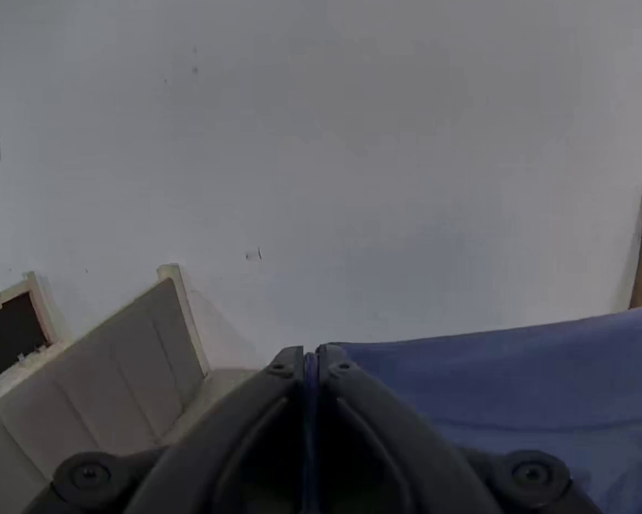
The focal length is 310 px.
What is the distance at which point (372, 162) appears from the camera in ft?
2.365

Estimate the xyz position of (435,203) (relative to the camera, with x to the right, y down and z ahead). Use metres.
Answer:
(0.284, -0.126, 0.732)

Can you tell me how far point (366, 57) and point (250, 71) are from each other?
0.295m

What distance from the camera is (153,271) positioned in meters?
0.914

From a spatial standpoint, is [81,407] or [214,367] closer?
[81,407]

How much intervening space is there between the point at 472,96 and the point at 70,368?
1069mm

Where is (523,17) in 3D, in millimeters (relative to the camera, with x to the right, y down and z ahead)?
(534, -592, 527)

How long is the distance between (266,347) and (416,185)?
64.3 cm

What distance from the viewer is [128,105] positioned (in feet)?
2.456

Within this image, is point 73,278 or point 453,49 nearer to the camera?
point 453,49

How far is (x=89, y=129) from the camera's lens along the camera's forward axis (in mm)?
789

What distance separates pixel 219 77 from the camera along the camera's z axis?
0.695 m

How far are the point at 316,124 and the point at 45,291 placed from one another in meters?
1.398

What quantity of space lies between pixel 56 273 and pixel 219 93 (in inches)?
40.98

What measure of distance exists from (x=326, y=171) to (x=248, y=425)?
0.719 meters

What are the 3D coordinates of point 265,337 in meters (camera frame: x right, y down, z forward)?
(-0.167, 0.249, 0.933)

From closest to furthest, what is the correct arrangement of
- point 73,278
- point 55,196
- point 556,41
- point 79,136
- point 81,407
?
point 81,407 < point 556,41 < point 79,136 < point 55,196 < point 73,278

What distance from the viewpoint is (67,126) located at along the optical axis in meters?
0.796

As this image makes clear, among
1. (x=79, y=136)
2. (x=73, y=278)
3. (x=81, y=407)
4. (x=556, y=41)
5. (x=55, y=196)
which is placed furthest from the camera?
(x=73, y=278)

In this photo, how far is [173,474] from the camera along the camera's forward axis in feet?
0.162

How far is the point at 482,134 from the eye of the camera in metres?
0.657

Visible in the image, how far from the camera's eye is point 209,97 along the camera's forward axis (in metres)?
0.716

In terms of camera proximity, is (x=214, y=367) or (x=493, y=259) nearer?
(x=493, y=259)
